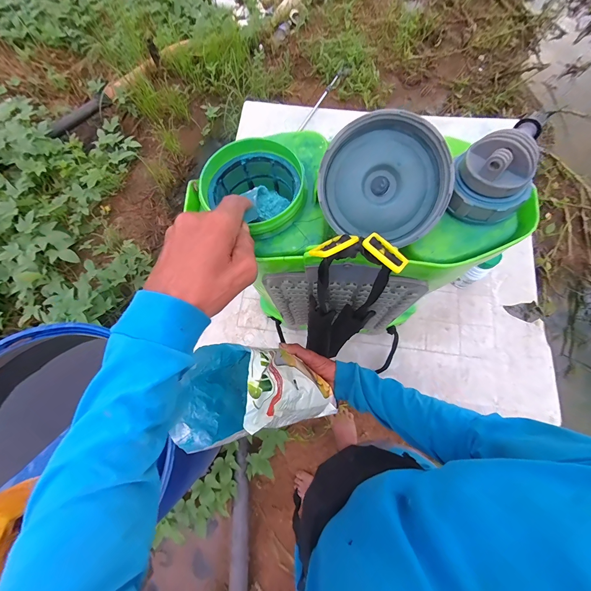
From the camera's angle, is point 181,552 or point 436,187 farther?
point 181,552

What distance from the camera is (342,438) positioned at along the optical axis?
1.208 metres

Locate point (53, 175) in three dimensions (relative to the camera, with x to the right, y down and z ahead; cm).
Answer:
(-139.8, -69.4, 164.1)

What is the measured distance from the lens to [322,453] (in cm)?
121.2

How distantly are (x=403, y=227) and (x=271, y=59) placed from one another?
2.002 m

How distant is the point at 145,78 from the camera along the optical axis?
5.499 ft

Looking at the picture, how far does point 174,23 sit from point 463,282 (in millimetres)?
2437

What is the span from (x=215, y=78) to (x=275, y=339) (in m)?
1.963

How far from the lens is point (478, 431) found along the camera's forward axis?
0.377m

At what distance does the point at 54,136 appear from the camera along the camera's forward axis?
5.352 feet

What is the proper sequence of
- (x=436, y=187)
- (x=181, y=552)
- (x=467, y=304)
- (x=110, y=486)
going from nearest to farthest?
(x=110, y=486), (x=436, y=187), (x=467, y=304), (x=181, y=552)

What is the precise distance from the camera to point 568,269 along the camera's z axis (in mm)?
1433

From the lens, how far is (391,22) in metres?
1.917

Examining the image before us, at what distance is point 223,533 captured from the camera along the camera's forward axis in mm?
1248

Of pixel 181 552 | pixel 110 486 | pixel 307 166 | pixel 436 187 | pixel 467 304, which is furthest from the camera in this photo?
pixel 181 552

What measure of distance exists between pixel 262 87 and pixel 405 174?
1822 millimetres

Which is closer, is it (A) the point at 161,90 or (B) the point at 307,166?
(B) the point at 307,166

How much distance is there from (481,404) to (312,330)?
44.5cm

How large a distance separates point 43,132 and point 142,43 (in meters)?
0.803

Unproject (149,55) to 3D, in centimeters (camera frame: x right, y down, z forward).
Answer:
(-90.3, -149.0, 176.1)

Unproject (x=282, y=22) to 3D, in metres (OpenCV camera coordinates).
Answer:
(-0.090, -1.857, 1.931)

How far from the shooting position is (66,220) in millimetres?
1487

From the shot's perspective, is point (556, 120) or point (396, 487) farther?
point (556, 120)
